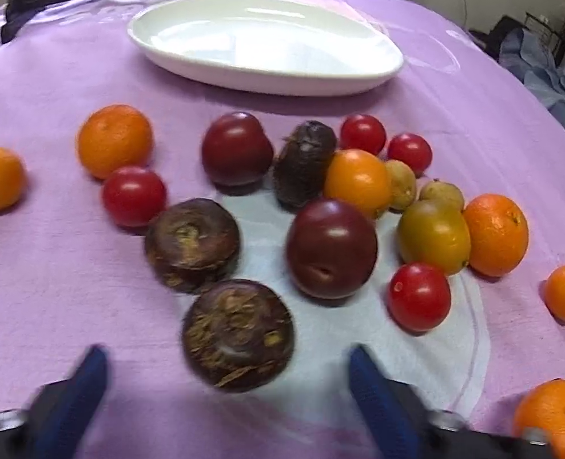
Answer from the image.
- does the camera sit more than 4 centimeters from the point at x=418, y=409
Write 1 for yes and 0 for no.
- 1
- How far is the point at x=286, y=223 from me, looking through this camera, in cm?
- 17.8 centimeters, roughly.
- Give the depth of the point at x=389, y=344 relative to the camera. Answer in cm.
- Looks like 14.3 centimeters.
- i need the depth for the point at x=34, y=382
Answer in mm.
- Close to 103 millimeters.
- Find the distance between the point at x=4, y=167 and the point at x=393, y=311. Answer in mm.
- Just about 205 millimeters.
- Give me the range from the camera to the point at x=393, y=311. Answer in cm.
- 14.6 centimeters, roughly.
